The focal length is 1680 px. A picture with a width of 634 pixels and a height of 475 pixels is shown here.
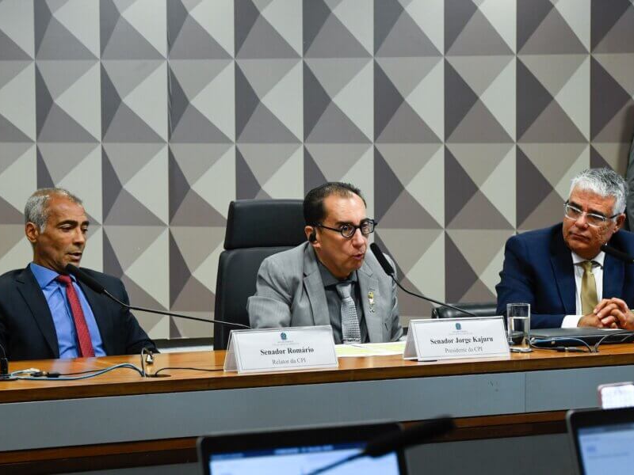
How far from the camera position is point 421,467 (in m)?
3.79

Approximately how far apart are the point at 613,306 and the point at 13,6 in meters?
3.85

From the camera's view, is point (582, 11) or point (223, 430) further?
point (582, 11)

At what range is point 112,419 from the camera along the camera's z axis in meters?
3.40

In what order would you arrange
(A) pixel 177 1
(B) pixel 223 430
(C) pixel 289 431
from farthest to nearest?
(A) pixel 177 1 > (B) pixel 223 430 > (C) pixel 289 431

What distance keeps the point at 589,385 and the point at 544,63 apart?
14.9ft

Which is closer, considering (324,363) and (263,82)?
(324,363)

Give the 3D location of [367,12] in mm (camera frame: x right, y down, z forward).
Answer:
(250, -1118, 8313)

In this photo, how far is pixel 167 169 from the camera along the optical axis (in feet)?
26.8

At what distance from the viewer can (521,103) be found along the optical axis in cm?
846

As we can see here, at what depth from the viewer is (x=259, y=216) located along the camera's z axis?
20.2ft

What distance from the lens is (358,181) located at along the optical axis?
27.6 ft

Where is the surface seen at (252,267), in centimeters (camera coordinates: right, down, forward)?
(-23, 11, 605)

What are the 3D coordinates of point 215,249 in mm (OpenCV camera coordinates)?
(-496, 60, 8233)

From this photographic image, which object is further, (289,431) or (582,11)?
(582,11)

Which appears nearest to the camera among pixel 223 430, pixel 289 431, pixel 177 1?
pixel 289 431

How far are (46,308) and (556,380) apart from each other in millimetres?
2088

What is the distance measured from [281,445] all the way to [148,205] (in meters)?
6.31

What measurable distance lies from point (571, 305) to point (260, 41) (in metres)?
3.00

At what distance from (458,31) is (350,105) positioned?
2.17 ft

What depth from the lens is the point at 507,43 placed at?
843 cm

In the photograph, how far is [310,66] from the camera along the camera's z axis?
8.27 meters

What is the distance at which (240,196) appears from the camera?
325 inches
